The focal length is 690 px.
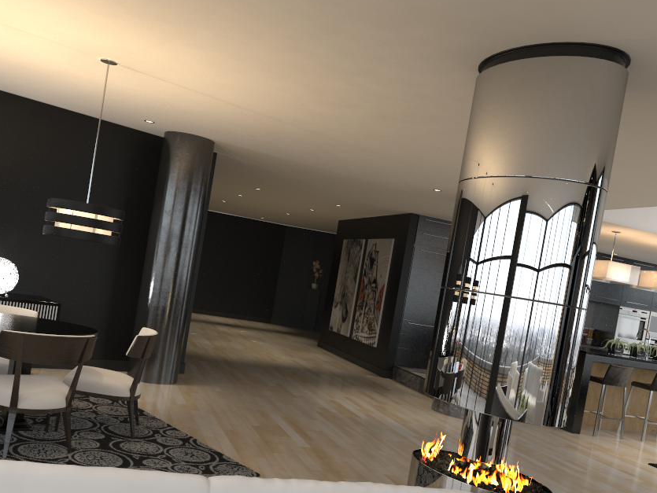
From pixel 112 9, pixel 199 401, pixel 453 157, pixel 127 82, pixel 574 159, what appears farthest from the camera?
pixel 199 401

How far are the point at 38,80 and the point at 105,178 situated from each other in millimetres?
1607

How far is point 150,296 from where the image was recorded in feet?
24.8

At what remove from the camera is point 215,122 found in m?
6.79

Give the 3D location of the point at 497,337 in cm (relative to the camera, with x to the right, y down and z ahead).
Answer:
(84, 45, 338)

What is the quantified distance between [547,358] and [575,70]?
1386 millimetres

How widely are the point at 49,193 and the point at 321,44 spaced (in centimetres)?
442

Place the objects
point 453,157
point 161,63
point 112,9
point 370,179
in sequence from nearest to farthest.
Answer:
1. point 112,9
2. point 161,63
3. point 453,157
4. point 370,179

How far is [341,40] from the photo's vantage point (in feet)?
12.9

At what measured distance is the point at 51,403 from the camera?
14.5 feet

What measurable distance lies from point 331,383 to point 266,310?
31.2 feet

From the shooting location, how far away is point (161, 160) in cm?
774

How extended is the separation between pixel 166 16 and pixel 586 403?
779 centimetres

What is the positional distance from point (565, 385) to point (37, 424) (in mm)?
3803

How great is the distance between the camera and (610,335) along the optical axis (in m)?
12.7

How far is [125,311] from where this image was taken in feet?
26.2

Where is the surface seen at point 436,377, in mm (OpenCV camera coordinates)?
(579, 705, 3669)

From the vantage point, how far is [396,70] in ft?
14.1

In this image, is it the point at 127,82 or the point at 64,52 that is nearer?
the point at 64,52

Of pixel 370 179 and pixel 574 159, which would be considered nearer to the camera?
pixel 574 159

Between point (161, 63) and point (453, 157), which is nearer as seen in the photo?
point (161, 63)

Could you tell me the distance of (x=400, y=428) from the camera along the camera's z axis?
7.22 metres

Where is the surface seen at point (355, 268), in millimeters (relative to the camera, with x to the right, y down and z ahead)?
(514, 428, 13319)
